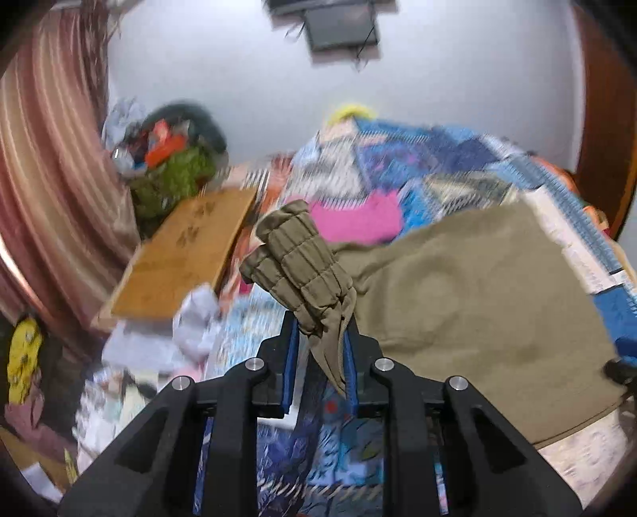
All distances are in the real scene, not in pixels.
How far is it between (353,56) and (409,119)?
541mm

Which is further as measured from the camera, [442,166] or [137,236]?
[137,236]

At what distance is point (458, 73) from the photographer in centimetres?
105.1

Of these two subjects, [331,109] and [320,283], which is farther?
[331,109]

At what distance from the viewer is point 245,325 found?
297 millimetres

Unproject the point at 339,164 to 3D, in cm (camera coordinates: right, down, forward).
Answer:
(5.5, -25.7, 64.7)

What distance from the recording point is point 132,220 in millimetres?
1186

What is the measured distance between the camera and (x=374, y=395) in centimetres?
6.7

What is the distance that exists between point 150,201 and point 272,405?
1.623 meters

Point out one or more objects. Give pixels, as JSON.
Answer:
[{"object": "waistband", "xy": [297, 262]}]

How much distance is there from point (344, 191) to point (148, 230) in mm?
1414

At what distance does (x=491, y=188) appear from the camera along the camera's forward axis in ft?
1.264

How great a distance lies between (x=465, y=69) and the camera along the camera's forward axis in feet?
3.344

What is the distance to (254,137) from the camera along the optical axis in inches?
56.89

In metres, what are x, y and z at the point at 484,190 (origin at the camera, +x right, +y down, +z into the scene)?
(0.308, -0.123, 0.371)

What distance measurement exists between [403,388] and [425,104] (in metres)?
1.687

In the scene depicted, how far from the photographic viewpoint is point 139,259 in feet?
1.871

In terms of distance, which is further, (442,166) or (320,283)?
(442,166)
